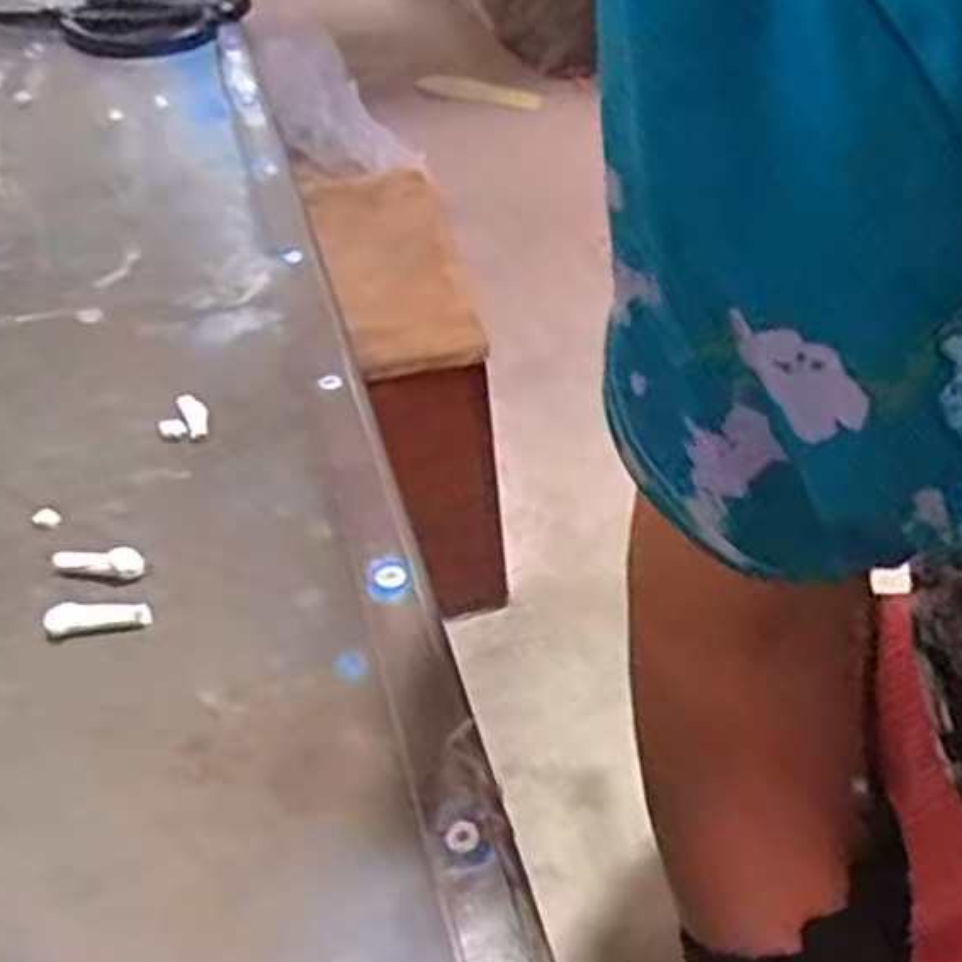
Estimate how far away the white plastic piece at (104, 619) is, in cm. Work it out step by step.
Edge pixels: (42, 624), (150, 610)
Real size: about 2.9 cm
Size in the image = sqrt((150 - 42)^2 + (624 - 610)^2) = 109 px
Focal length: about 1110 px
Depth = focal length * real size / size in the image = 1110 * 2.9 / 109 = 29.5 cm
